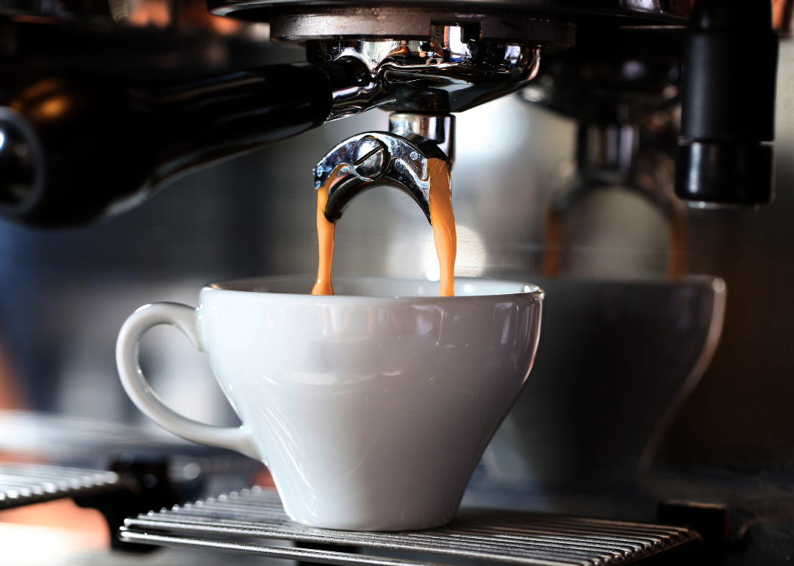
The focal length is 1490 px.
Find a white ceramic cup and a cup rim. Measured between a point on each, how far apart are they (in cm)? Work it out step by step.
White ceramic cup: pixel (354, 388), depth ≈ 36.9 cm
Cup rim: pixel (334, 298), depth ≈ 36.6 cm
Difference in the image plane ≈ 2.3 cm
Depth difference = 36.9 − 36.6 = 0.3 cm
Total distance = √(difference in the image plane² + depth difference²) = √(2.3² + 0.3²) = 2.3 cm
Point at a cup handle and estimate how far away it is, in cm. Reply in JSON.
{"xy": [148, 393], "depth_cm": 40.6}
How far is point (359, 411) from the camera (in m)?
0.371
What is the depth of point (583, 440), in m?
0.453
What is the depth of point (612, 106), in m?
0.464
